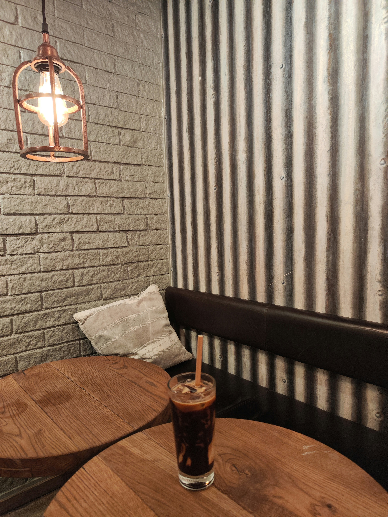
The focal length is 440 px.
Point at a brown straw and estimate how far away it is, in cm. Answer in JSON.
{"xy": [198, 360], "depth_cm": 70.1}
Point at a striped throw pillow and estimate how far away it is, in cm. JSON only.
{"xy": [134, 329], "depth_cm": 153.6}
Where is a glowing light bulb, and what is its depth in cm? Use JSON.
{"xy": [48, 103], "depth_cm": 95.0}
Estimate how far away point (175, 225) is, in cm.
186.9
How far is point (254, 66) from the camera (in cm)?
141.5
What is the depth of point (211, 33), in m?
1.567
